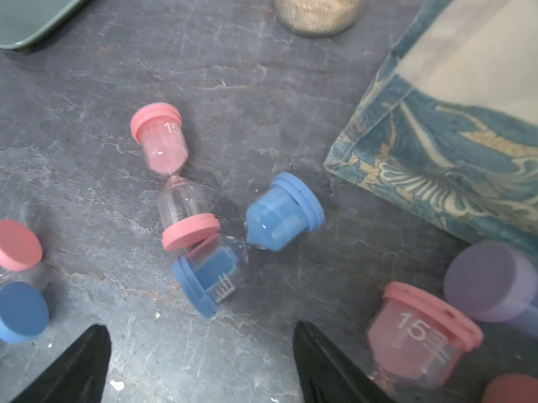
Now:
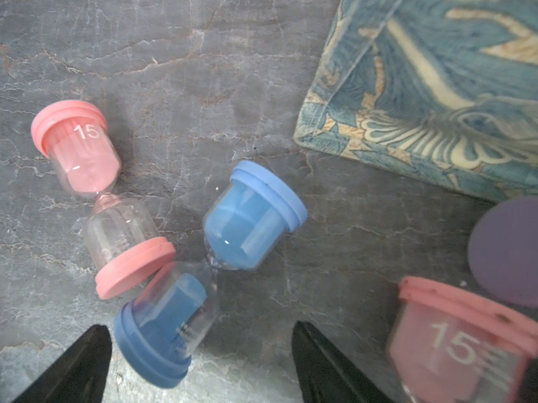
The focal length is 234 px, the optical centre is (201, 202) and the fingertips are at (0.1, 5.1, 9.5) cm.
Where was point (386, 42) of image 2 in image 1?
[398, 114]
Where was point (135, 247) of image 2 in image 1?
[193, 216]
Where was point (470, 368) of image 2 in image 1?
[421, 343]
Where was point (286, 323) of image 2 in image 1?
[292, 301]
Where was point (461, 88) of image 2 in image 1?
[445, 154]
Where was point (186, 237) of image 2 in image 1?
[226, 221]
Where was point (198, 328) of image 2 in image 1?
[233, 281]
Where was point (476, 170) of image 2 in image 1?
[463, 218]
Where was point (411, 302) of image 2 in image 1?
[390, 299]
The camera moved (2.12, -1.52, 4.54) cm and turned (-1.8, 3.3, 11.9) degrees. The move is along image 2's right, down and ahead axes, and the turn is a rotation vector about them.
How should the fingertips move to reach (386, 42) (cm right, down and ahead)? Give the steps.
Match in image 1: (398, 114)
Lens distortion: small
Corrected for the turn = (398, 114) rotated by (1.8, -3.3, -11.9) degrees = (357, 73)
Disparity in y = 73 - 42 = 31 px
Pixels from centre = 73 - 202 = -129 px
Depth = (focal length * move down - pixels from centre * move ahead) / disparity = (234 * (-1.52) - (-129) * 4.54) / 31 = (-355.68 - (-585.66)) / 31 = 229.98 / 31 = 7.4 cm
Right of the camera ~ 5.9 cm
Down from the camera ~ -4.7 cm
From the fingertips = (right, down, depth) - fingertips = (5.9, -4.7, 7.4) - (0.1, 5.1, 9.5) = (5.8, -9.8, -2.1) cm
Is that point where the fingertips would close? no
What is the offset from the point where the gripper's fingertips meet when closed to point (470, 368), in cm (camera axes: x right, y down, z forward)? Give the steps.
Match in image 1: (421, 343)
Lens distortion: small
Corrected for the turn = (421, 343) rotated by (1.8, -3.3, -11.9) degrees = (415, 283)
Disparity in y = 283 - 368 = -85 px
Pixels from centre = 283 - 202 = 81 px
Depth = (focal length * move down - pixels from centre * move ahead) / disparity = (234 * (-1.52) - 81 * 4.54) / (-85) = (-355.68 - 367.74) / (-85) = -723.42 / (-85) = 8.5 cm
Right of the camera ~ 9.8 cm
Down from the camera ~ 5.7 cm
From the fingertips = (right, down, depth) - fingertips = (9.8, 5.7, 8.5) - (0.1, 5.1, 9.5) = (9.7, 0.6, -1.0) cm
Is that point where the fingertips would close? no
